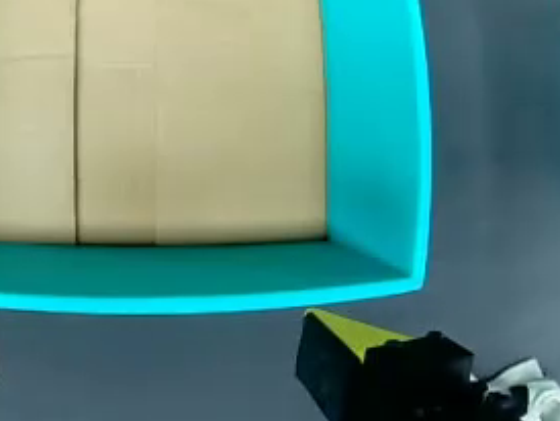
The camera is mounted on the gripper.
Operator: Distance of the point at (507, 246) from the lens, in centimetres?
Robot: approx. 46.3 cm
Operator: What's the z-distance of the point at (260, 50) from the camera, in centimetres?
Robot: approx. 34.3 cm
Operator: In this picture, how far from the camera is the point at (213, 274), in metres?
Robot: approx. 0.262 m
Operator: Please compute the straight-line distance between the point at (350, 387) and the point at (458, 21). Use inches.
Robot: approx. 17.3 in
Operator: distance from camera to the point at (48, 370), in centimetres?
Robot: approx. 32.5 cm
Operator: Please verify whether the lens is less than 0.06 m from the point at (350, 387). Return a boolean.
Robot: false
